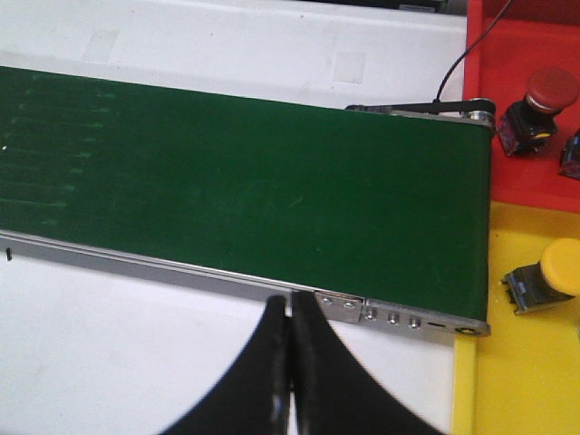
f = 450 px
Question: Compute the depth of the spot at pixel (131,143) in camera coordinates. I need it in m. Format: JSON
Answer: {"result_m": 0.357}

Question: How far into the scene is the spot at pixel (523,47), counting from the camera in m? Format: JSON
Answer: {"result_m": 0.458}

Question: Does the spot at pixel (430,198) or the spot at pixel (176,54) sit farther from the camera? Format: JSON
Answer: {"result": "spot at pixel (176,54)"}

